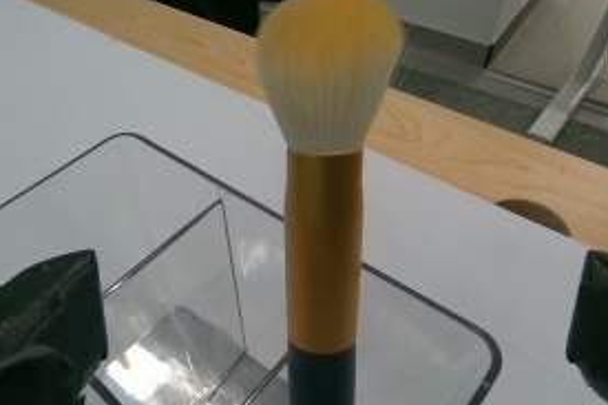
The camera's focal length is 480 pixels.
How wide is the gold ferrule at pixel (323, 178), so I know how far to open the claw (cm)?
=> 1.6 cm
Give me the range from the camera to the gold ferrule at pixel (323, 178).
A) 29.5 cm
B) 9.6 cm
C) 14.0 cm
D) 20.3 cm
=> B
